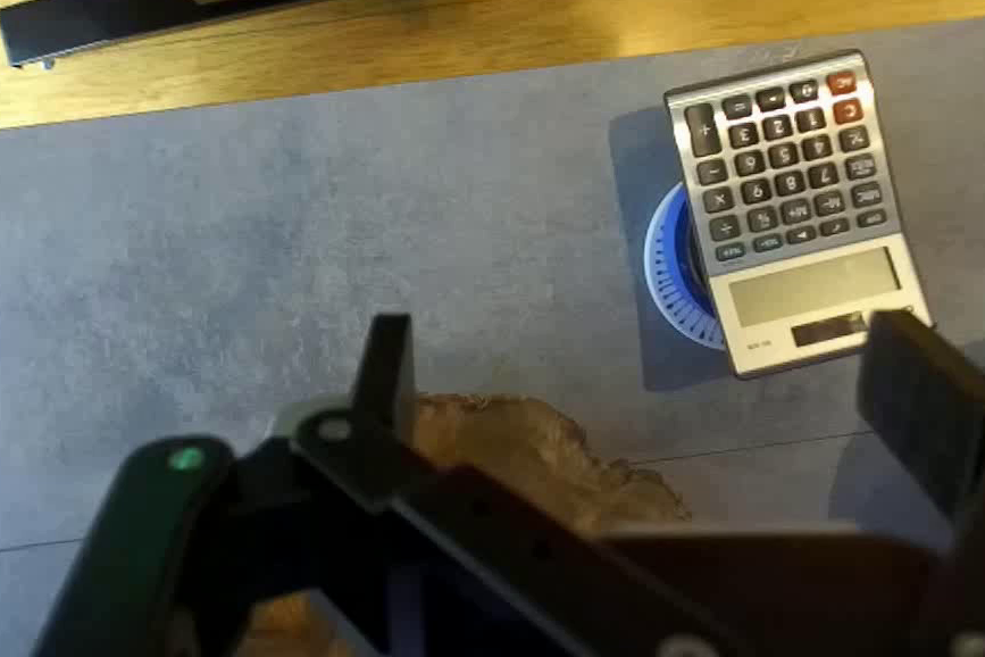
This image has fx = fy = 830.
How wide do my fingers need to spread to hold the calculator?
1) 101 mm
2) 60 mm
1
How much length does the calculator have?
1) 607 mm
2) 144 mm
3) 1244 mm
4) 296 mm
2
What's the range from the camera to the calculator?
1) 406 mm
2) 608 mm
1
